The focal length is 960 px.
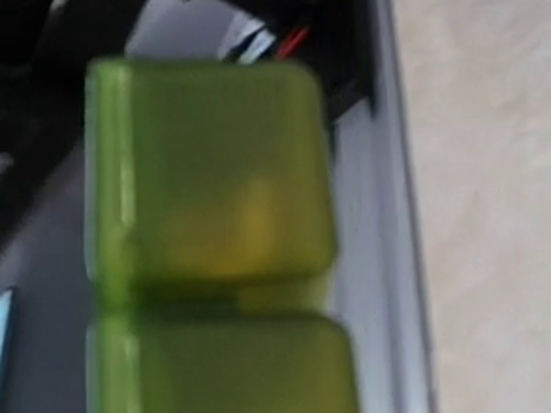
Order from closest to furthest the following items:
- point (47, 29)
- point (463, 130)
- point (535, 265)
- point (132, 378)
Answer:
point (132, 378)
point (47, 29)
point (535, 265)
point (463, 130)

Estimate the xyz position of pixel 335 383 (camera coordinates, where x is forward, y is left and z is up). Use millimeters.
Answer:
(86, -5, -16)

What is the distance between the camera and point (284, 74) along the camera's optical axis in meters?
0.096

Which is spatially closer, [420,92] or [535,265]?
[535,265]

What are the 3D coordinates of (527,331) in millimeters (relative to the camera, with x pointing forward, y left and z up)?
(316, -85, -42)

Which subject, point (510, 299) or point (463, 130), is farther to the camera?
point (463, 130)

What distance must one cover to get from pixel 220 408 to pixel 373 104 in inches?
14.86

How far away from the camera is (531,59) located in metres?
0.368

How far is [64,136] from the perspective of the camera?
0.217 meters

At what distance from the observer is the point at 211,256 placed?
0.286ft

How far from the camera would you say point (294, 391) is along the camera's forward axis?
0.084 m

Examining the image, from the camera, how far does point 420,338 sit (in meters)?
0.359

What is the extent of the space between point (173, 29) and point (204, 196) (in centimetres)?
65.2

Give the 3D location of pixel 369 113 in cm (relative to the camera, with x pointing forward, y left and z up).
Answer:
(45.0, -4.4, 4.4)

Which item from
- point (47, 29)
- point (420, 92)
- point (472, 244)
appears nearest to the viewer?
point (47, 29)

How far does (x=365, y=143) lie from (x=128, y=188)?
0.358 m

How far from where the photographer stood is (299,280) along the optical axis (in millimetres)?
90

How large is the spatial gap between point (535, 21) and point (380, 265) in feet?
0.385

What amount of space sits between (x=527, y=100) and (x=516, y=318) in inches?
3.49

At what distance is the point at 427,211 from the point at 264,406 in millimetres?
309

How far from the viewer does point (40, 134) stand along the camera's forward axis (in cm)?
21.7

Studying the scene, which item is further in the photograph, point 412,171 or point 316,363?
point 412,171

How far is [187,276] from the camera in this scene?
86mm
